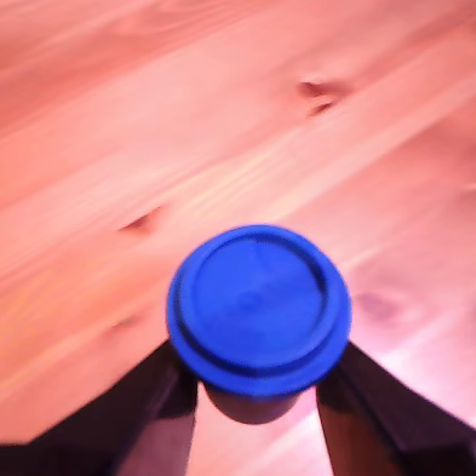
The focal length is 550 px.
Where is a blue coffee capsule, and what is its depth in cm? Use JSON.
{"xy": [258, 309], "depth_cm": 9.3}
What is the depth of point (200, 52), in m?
0.35
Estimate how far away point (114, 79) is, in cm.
34.5
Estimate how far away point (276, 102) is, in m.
0.34
